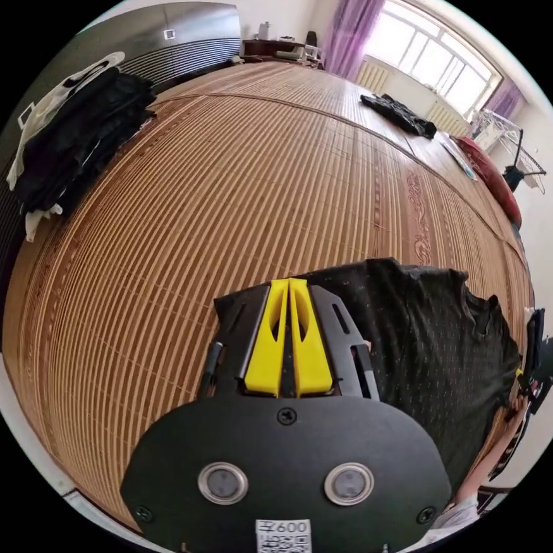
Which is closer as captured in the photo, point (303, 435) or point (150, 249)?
point (303, 435)

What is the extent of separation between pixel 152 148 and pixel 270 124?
25.0 centimetres

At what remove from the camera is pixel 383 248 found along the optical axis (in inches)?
9.60

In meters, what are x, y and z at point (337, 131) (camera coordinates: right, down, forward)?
(0.143, -0.355, 0.335)

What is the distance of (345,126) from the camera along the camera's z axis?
0.352m

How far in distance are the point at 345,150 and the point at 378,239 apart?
223 mm

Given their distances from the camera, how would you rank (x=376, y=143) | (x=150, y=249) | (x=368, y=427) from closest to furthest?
(x=368, y=427) → (x=150, y=249) → (x=376, y=143)

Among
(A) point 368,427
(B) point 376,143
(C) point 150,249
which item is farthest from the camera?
(B) point 376,143

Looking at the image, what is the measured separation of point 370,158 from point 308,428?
0.457 m

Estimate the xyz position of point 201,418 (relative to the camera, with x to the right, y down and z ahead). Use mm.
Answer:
(-24, 45, 43)

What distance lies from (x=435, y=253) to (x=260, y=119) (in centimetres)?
45.8

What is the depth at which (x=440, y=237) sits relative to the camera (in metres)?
0.264

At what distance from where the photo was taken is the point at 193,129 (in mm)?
274

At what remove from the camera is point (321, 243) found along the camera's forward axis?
22.3 cm

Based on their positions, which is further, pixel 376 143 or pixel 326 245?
pixel 376 143

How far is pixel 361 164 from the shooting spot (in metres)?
0.302

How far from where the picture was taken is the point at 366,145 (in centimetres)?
33.4

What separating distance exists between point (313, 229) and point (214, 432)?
22.8 centimetres

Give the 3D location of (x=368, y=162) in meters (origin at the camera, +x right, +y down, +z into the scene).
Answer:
(0.195, -0.248, 0.308)

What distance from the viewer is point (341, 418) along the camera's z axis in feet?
0.140

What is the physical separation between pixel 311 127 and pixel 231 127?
0.181 metres

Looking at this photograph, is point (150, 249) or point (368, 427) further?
point (150, 249)

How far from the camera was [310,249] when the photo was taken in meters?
0.219
